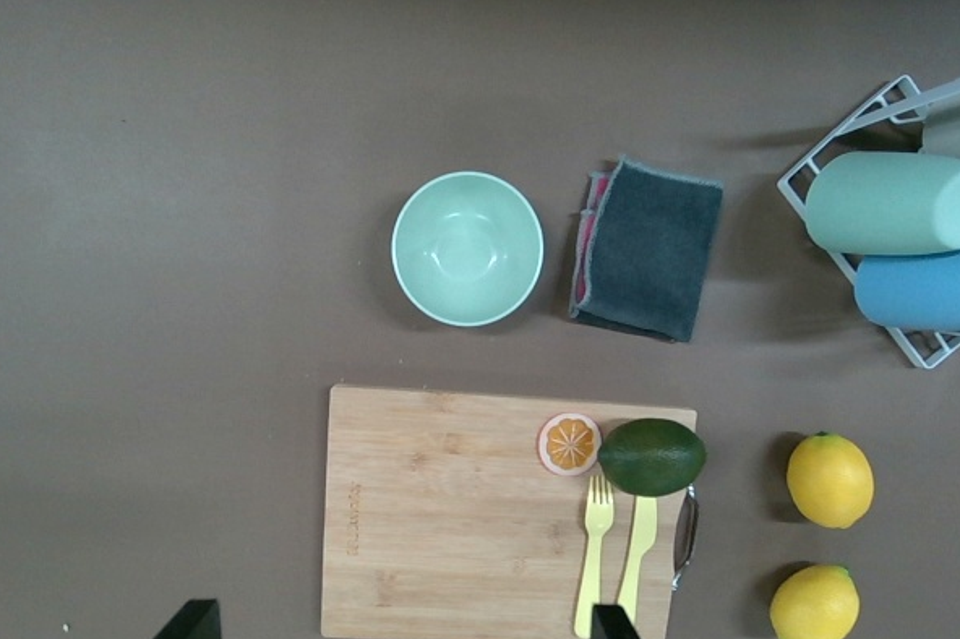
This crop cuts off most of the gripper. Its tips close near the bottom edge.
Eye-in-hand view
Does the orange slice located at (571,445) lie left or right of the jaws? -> right
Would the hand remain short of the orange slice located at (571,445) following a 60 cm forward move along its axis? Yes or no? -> no
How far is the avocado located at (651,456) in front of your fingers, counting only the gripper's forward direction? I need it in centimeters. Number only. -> 34.2
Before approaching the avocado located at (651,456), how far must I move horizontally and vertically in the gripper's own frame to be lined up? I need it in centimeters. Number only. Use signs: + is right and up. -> (17.5, -3.4)
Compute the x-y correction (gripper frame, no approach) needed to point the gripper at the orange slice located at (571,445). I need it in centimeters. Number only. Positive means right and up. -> (12.1, -3.6)
